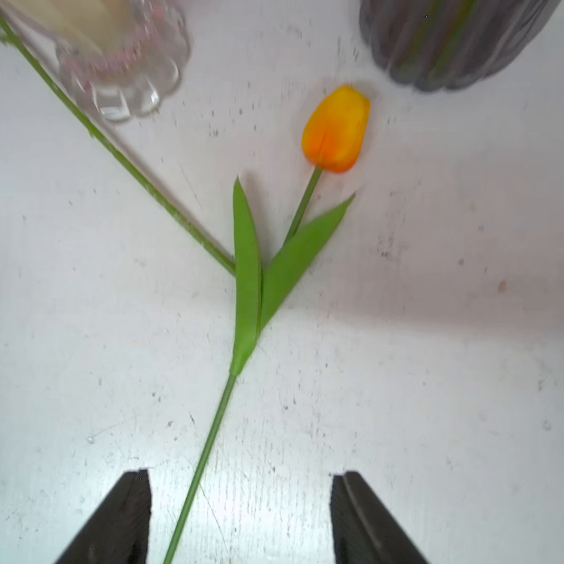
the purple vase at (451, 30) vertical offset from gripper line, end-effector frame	0.120 m up
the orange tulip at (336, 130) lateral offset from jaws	0.049 m right
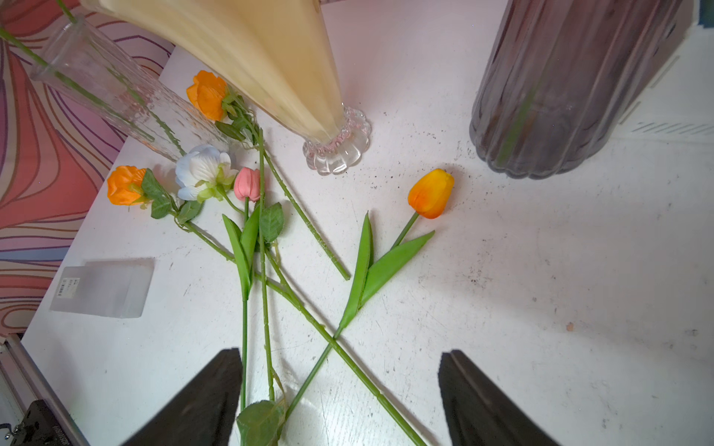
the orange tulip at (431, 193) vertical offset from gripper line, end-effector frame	0.006 m up
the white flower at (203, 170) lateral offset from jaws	0.193 m left
